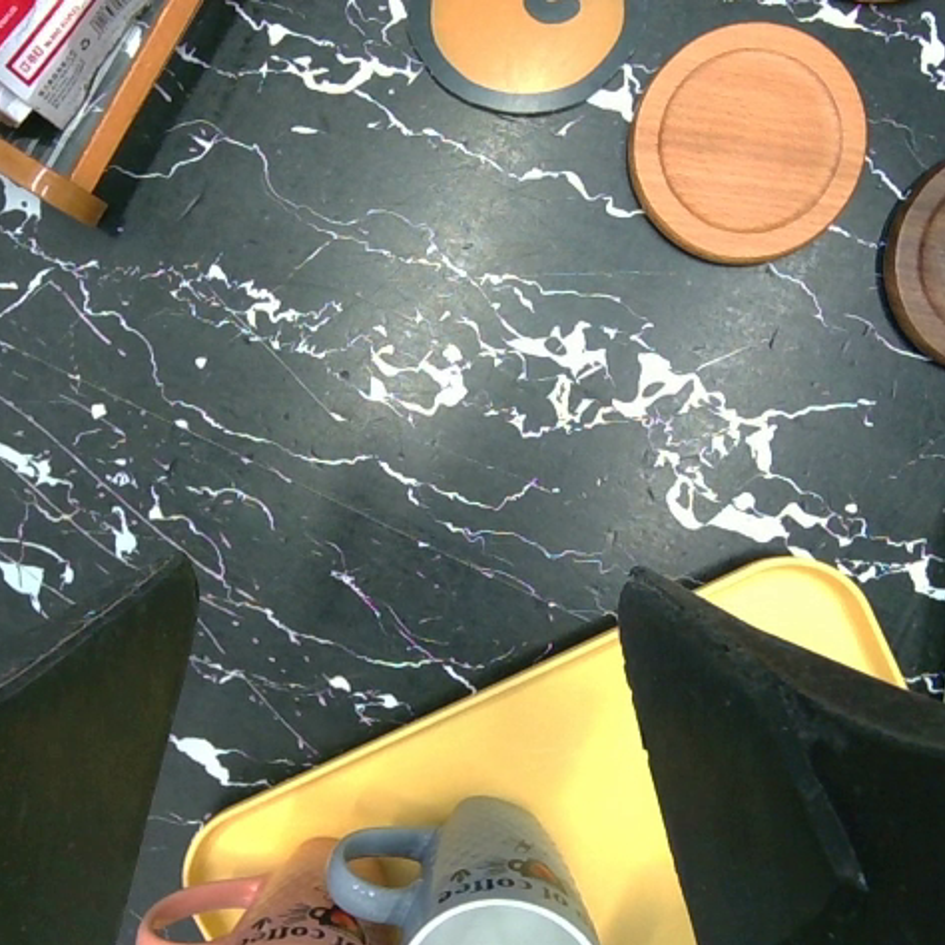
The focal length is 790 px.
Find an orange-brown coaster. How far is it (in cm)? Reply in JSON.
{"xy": [748, 138], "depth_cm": 29.9}
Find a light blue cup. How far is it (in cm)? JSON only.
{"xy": [491, 896], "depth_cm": 24.6}
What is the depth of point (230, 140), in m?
0.315
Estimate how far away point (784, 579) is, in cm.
31.7
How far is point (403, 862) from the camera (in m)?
0.332
